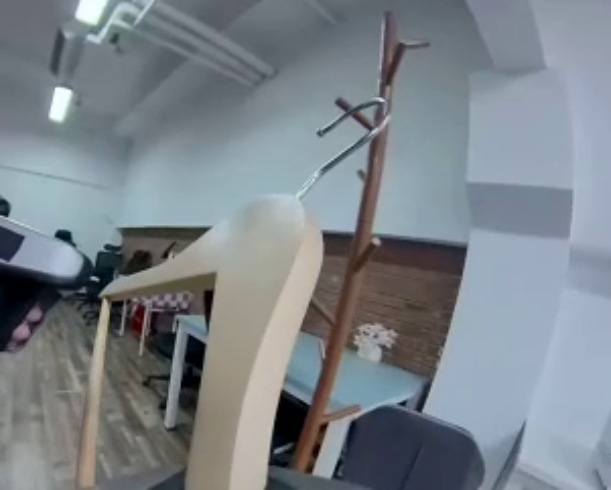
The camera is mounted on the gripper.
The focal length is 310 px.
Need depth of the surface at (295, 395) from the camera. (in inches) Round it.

40

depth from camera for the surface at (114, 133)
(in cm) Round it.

477

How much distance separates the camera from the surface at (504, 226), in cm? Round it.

126

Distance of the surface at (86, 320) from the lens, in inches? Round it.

129

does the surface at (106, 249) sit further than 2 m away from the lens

yes

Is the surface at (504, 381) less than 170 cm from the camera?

yes

